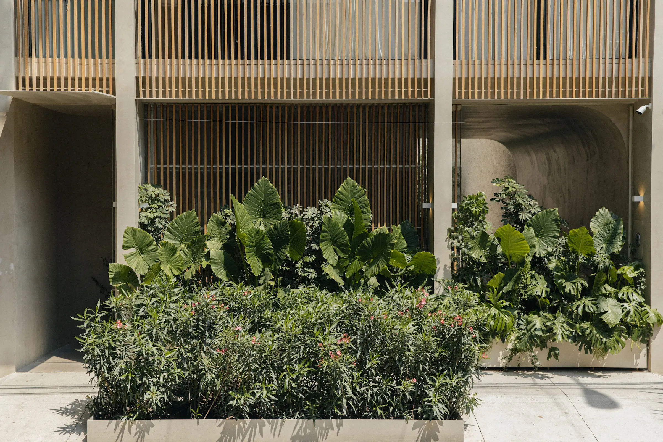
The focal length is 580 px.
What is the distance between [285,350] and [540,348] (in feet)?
14.3

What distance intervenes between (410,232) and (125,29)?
199 inches

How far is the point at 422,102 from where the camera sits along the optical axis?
29.2 feet

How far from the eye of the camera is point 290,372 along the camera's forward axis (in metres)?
5.70

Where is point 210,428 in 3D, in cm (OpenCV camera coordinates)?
(-120, 207, 579)

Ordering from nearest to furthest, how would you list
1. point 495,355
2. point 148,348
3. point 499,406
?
point 148,348 < point 499,406 < point 495,355

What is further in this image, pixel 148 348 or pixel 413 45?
pixel 413 45

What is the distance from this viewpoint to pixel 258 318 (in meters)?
6.34

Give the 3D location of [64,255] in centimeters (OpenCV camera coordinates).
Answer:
(-489, 63, 1063)

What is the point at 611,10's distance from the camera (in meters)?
8.57

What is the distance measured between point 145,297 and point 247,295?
1.08m

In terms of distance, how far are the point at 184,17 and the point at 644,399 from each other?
8.16 m

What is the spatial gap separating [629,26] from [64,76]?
27.3 ft

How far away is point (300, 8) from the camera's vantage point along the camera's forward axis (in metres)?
8.64

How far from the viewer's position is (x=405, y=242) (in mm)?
8336

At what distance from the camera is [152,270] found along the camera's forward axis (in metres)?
7.82

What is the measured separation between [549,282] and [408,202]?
2.37 m

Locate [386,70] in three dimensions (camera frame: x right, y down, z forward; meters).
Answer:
(0.81, -2.22, 8.55)

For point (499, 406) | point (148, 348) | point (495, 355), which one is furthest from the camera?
point (495, 355)

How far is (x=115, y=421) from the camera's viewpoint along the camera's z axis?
18.9 feet

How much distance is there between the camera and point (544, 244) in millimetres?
8312

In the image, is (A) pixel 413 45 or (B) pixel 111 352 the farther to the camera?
(A) pixel 413 45

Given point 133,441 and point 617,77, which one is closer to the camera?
point 133,441
